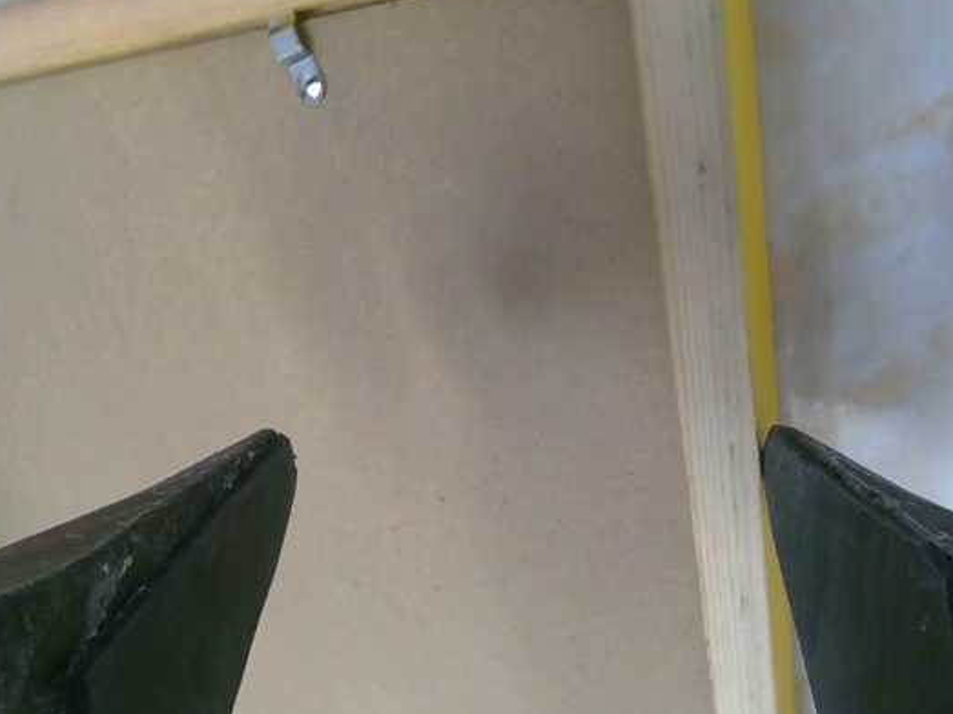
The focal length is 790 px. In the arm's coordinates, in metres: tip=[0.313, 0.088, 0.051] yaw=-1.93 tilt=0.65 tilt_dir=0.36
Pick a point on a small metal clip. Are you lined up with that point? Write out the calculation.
Small metal clip: at (292, 51)
Going straight down, the gripper lands at: (588, 382)
Error right in the picture ~ -0.070 m
Error up in the picture ~ 0.068 m
Picture right, in the arm's axes = (cos(yaw), sin(yaw)) = (cos(-1.93), sin(-1.93)) = (-0.352, -0.936)
Picture up, in the arm's axes = (-sin(yaw), cos(yaw)) = (0.936, -0.352)
Move = error right * picture right + error up * picture up = -0.070 * (-0.352, -0.936) + 0.068 * (0.936, -0.352) = (0.088, 0.042) m
Goal = tip + move = (0.313, 0.088) + (0.088, 0.042) = (0.401, 0.130) m
Length of the move = sqrt(0.088**2 + 0.042**2) = 0.098 m
Lined up (within 0.02 m)? 0.098 >= 0.02, so no
